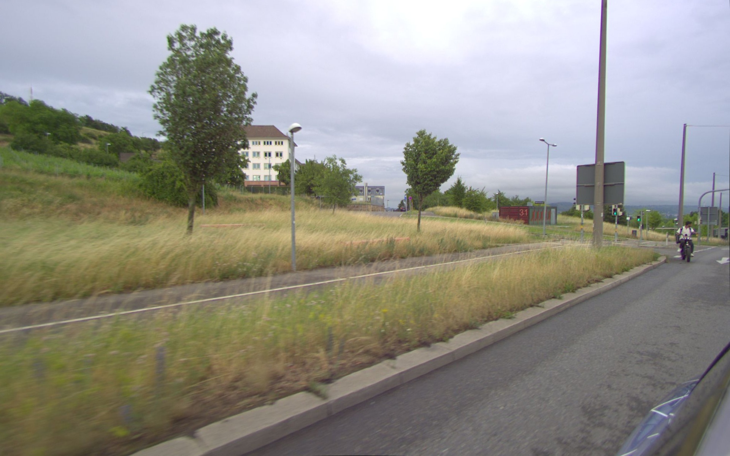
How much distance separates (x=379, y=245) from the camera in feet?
43.9

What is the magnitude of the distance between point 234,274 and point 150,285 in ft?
6.27

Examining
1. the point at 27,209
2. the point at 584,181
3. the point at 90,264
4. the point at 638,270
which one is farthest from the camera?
the point at 27,209

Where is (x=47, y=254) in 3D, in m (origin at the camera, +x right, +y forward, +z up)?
(-6.88, 8.31, -0.64)

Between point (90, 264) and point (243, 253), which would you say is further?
point (243, 253)

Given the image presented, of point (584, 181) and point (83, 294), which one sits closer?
point (83, 294)

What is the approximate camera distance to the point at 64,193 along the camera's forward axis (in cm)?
2835

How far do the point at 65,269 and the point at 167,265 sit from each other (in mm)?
1934

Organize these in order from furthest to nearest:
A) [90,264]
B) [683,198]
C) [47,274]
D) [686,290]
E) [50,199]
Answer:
[683,198], [50,199], [686,290], [90,264], [47,274]

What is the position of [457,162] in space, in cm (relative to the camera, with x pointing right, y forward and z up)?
(566, 2203, 345)

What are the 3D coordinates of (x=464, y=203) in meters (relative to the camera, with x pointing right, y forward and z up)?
(19.34, 69.85, 3.59)

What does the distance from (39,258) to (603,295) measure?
38.6 feet

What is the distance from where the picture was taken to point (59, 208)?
26087mm

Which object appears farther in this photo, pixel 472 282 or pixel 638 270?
pixel 638 270

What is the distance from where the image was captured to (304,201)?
59.4m

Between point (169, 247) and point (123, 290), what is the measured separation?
2.05m

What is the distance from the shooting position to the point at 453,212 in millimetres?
57155

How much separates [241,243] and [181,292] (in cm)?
321

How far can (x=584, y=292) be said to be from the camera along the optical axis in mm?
7648

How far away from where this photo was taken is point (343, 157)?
38.3 m

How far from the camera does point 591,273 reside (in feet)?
30.8

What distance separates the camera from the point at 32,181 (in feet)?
93.0

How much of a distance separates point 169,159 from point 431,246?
1046 cm
